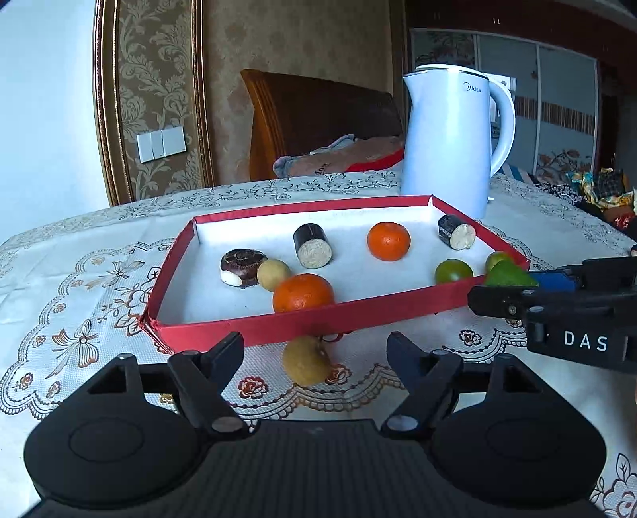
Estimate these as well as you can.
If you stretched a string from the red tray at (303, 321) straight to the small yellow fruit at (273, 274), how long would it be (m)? About 0.064 m.
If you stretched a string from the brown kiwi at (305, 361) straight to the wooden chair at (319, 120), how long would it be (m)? About 1.455 m.
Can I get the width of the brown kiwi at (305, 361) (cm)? About 2.7 cm.
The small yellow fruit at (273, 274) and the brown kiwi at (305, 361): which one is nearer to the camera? The brown kiwi.
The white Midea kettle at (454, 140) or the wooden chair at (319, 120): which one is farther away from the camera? The wooden chair.
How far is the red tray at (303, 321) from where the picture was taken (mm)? About 191 mm.
